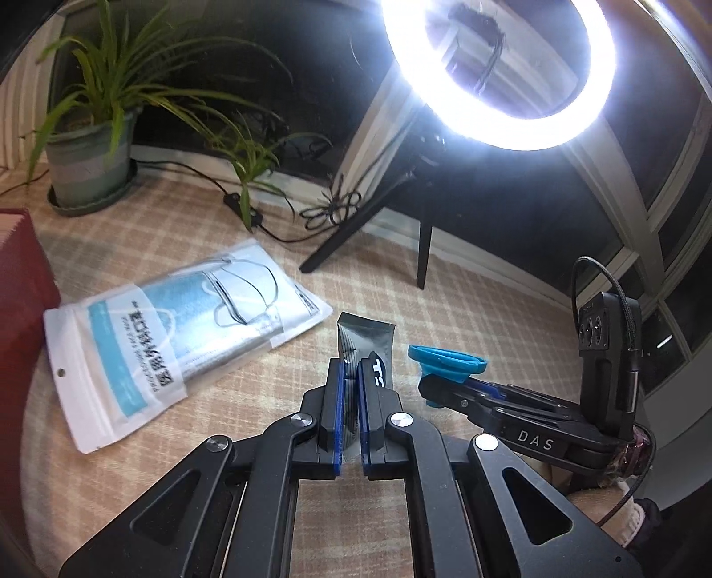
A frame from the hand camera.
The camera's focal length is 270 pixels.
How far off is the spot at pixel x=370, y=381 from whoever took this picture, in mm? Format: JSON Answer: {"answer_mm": 104}
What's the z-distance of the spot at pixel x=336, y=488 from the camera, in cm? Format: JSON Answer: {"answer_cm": 16.6}
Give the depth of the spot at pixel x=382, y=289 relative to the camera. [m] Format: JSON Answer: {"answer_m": 0.343}
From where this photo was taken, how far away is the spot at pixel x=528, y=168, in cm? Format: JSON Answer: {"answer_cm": 39.4}
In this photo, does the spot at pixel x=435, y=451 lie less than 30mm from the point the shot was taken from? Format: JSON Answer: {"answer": false}
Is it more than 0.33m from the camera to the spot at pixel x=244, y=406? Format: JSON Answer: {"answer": false}
